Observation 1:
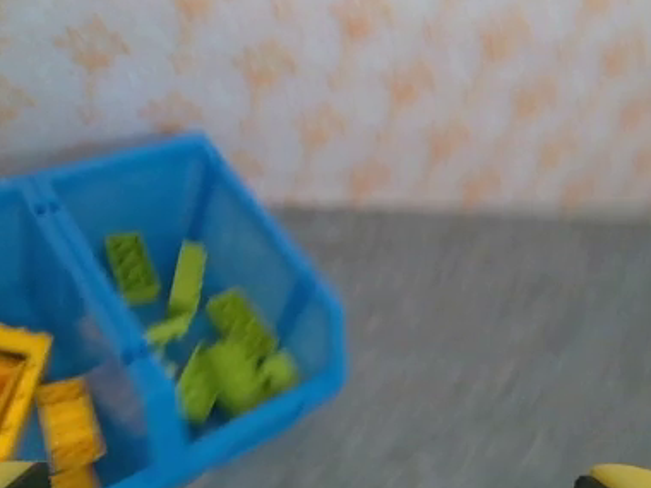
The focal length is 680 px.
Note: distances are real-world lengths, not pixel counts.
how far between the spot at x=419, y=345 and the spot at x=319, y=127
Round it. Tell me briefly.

Looks like 23 centimeters.

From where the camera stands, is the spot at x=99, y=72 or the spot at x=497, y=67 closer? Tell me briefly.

The spot at x=99, y=72, it seems.

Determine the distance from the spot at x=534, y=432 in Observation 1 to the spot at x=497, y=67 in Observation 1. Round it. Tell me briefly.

Close to 34 centimeters.

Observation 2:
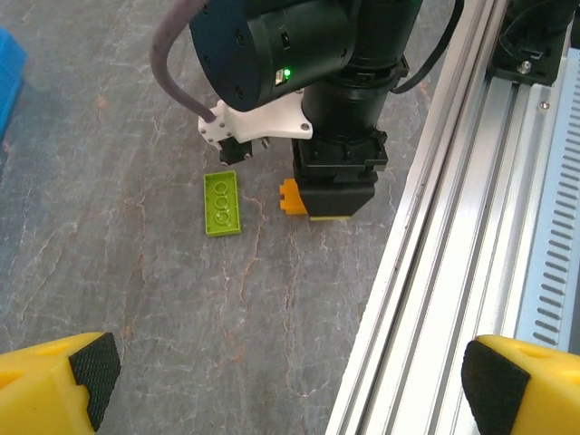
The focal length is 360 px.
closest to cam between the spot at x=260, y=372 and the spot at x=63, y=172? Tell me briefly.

Looks like the spot at x=260, y=372.

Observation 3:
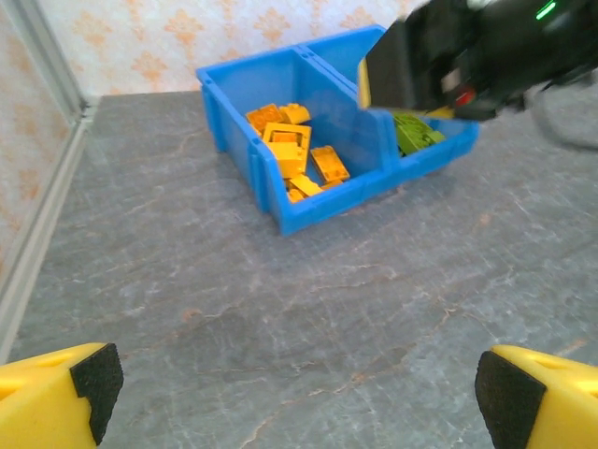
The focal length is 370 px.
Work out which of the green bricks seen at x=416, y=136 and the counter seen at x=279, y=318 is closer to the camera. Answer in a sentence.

The nearer one is the counter.

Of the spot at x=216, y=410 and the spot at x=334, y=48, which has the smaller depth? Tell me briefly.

The spot at x=216, y=410.

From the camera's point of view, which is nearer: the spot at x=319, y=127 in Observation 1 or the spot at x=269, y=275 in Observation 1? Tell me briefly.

Should be the spot at x=269, y=275 in Observation 1.

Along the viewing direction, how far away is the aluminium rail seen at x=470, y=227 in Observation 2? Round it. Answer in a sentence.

That's 33 centimeters.

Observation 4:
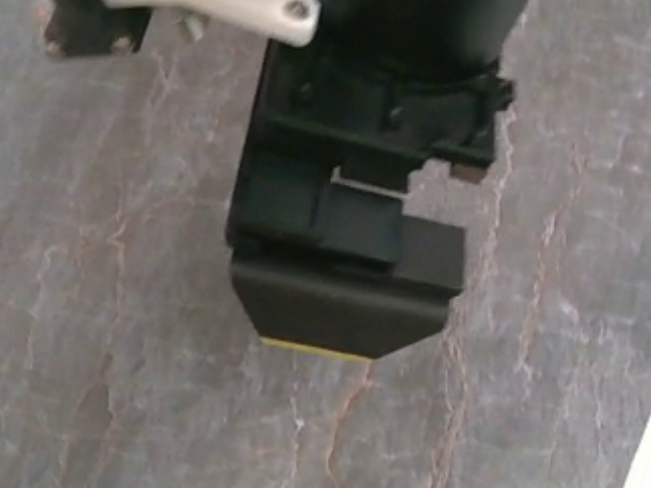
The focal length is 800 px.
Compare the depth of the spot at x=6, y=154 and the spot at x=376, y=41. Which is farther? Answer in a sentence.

The spot at x=6, y=154 sits farther back.

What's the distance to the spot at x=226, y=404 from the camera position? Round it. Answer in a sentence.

The camera is 32 centimeters from the spot at x=226, y=404.

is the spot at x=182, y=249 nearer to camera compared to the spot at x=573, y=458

nope

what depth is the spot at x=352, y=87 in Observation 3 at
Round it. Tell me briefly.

About 46 centimeters from the camera.

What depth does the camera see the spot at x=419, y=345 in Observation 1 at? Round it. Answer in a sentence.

The depth is 65 centimeters.

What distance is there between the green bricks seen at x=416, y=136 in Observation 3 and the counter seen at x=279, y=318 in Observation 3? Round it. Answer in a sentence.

That's roughly 33 centimeters.

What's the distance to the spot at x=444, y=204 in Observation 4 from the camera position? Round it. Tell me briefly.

Roughly 35 centimeters from the viewpoint.

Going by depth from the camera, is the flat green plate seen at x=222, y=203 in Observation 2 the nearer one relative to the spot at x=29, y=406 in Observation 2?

nope

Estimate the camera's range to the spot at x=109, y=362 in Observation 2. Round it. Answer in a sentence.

It's 9 centimeters away.

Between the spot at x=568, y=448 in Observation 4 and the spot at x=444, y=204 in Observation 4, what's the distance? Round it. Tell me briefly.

~12 centimeters

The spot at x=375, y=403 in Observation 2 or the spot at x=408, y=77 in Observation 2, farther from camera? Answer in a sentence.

It's the spot at x=408, y=77 in Observation 2.

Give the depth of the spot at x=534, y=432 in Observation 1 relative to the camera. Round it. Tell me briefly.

62 centimeters.

